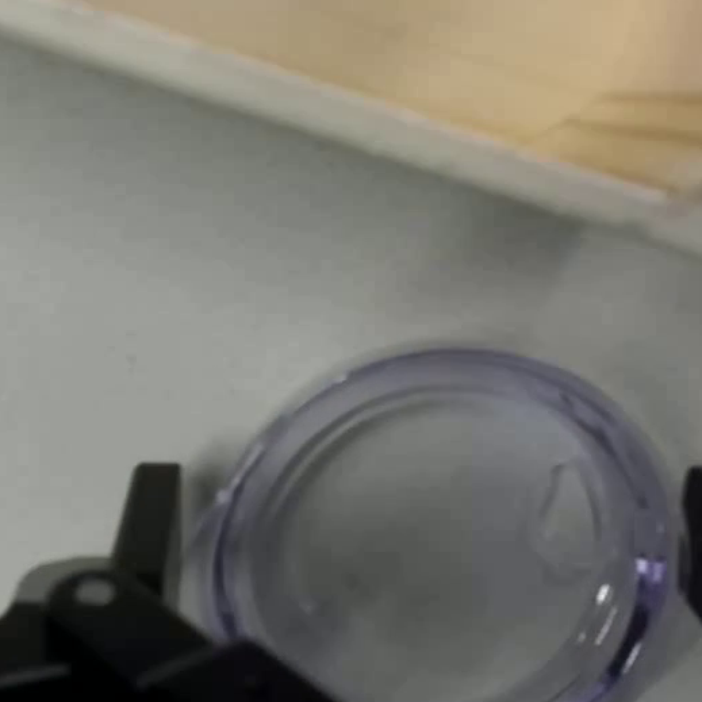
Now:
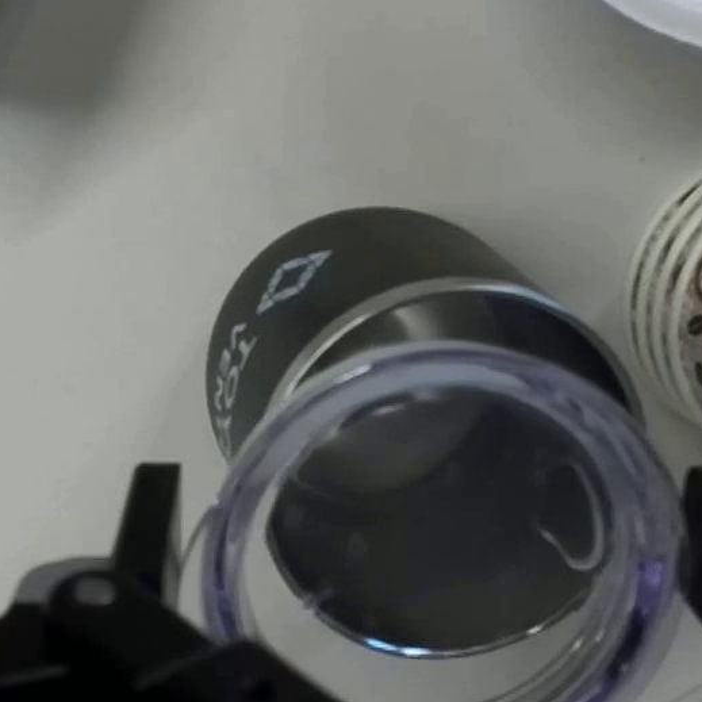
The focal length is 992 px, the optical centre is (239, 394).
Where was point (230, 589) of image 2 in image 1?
moved
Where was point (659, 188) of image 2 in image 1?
out of view
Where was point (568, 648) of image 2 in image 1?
moved
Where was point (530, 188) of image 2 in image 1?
out of view
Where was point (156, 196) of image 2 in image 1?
out of view
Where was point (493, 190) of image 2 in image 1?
out of view
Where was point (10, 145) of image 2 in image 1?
[670, 286]
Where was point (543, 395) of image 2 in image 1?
moved
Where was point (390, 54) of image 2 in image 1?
out of view
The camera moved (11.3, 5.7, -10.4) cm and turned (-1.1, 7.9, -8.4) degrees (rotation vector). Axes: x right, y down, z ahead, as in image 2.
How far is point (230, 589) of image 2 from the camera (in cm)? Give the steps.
In image 1: it moved, so can't triangulate
Depth: about 17.3 cm
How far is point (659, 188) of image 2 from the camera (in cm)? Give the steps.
In image 1: out of view, so can't triangulate
Depth: about 29.8 cm
